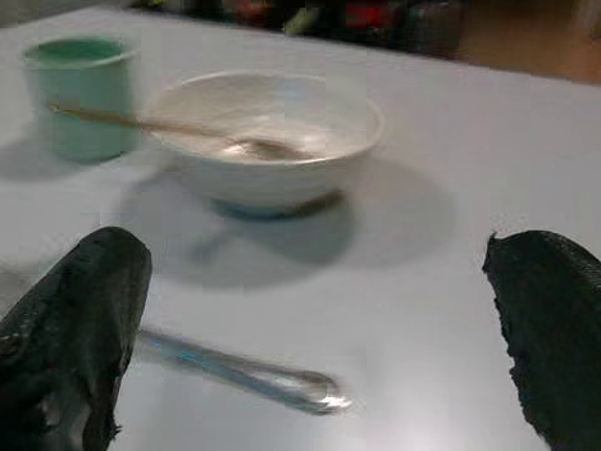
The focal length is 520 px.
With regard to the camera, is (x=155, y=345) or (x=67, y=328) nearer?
(x=67, y=328)

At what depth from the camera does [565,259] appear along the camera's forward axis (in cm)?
8.2

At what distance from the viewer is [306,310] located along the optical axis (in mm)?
276

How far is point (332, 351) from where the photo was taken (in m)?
0.253

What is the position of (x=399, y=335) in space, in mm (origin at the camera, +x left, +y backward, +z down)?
(-49, -265, 55)

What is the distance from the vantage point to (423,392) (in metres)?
0.237

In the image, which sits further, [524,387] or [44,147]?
[44,147]

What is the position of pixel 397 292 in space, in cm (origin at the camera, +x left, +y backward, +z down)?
(-5.3, -29.2, 3.8)

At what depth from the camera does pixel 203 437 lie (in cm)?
21.3

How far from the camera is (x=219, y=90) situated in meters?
0.391

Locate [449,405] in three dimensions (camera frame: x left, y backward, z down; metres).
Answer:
(-0.065, -0.232, 0.079)

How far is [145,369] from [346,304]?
0.108 metres

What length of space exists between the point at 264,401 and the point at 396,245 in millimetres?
141

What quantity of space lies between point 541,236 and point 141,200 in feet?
1.013

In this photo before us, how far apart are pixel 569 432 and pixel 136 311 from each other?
7.2cm

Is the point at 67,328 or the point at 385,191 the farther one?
the point at 385,191

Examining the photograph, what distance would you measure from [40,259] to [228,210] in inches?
4.69

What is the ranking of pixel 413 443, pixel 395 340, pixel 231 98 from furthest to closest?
pixel 231 98 → pixel 395 340 → pixel 413 443

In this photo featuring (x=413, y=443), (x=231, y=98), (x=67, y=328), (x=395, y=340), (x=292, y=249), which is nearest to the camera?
(x=67, y=328)

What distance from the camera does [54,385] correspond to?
6.2 centimetres

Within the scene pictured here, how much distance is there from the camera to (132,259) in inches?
3.62

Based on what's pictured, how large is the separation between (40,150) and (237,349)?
26.8 cm

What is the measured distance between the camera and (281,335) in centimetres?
26.0
